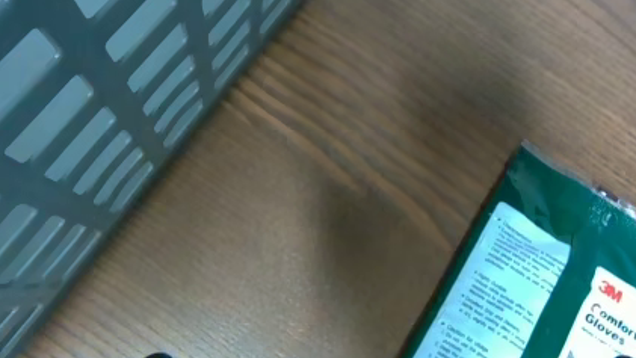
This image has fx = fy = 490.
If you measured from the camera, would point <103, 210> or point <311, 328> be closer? Point <103, 210>, I think.
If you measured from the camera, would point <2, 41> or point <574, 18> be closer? Point <2, 41>, I think.
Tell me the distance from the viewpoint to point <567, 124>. Approximately 11.9 in.
